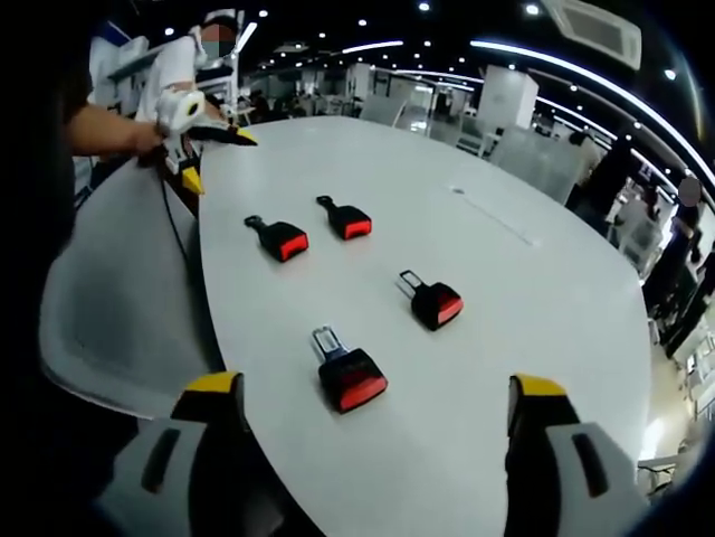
[request] what's the real distance the surface at <370, 110> to the surface at <397, 252>
[reply] ~175.5 centimetres
[request] I need to know which is nearer the camera, the surface at <437, 148> or the surface at <403, 321>.
[reply] The surface at <403, 321> is nearer the lens.
[request] how far away is the surface at <370, 110> from the camera in this shot
[reply] 156.0 centimetres.
